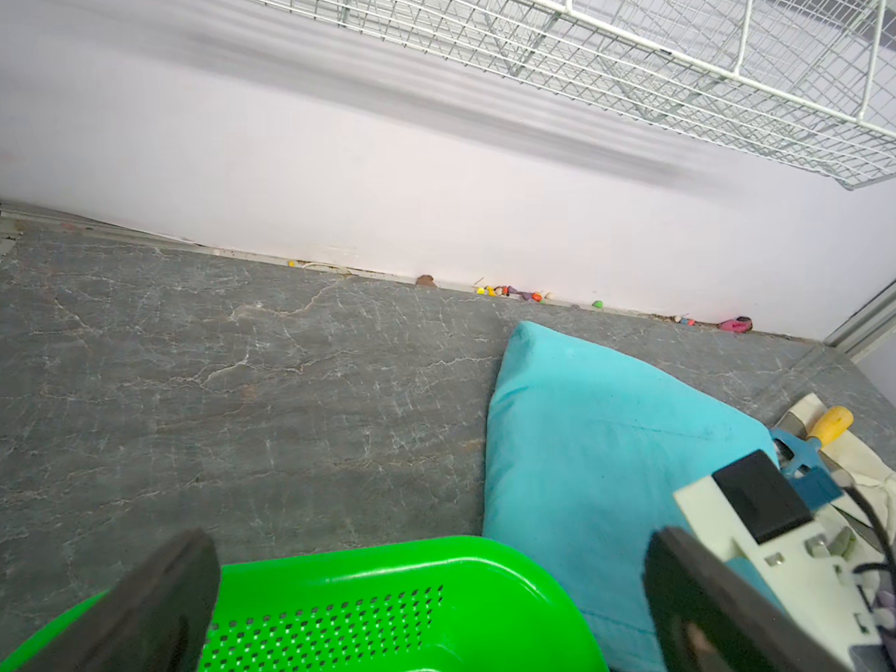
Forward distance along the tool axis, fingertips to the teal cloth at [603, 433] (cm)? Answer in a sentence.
In the pointing direction, the distance still to close between the jaws and the teal cloth at [603, 433] is 24.7 centimetres.
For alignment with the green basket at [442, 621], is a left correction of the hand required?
No
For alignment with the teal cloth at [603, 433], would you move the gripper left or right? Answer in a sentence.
Measured against the claw, the teal cloth at [603, 433] lies right.
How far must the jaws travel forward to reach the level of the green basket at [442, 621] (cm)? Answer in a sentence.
The forward distance from the fingertips along the approach axis to the green basket at [442, 621] is 8.8 centimetres.
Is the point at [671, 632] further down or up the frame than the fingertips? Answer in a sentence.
The point at [671, 632] is further down in the frame.
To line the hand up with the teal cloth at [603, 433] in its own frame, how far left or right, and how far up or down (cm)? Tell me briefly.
Go 16.2 centimetres to the right and 19.8 centimetres down.
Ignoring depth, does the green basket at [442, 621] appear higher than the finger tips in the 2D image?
No.
